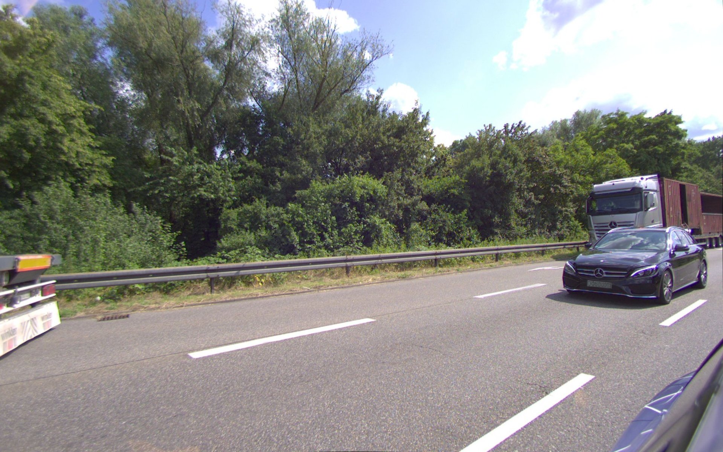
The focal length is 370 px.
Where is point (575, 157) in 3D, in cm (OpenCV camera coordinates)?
(2059, -586, 3525)

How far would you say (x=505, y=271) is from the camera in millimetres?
13297

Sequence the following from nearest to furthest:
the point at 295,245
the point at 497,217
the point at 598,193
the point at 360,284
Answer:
the point at 360,284, the point at 295,245, the point at 598,193, the point at 497,217

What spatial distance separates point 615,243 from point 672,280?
96.7 inches

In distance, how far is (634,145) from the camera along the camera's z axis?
128 ft

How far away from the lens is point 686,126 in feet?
133

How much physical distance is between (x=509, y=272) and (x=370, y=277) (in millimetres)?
5020

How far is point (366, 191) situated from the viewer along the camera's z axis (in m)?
17.0

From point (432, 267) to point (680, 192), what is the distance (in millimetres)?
16404

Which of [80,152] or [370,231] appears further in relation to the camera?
[80,152]

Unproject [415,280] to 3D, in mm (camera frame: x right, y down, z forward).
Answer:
(1829, 1752, 11544)

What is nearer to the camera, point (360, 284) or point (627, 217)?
point (360, 284)

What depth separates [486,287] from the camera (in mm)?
9504

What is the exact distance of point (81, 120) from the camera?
1833cm

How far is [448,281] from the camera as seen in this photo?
1108cm

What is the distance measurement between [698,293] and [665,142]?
4523cm

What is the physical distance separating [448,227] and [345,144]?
7.04 meters

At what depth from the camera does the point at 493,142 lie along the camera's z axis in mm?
25415

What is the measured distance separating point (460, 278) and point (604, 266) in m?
4.72

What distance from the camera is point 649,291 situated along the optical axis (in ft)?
23.1

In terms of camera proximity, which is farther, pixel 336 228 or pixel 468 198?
pixel 468 198

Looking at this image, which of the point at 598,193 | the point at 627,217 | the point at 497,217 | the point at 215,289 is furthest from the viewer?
the point at 497,217

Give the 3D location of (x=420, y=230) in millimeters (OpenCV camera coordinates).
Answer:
(3215, 441, 18807)
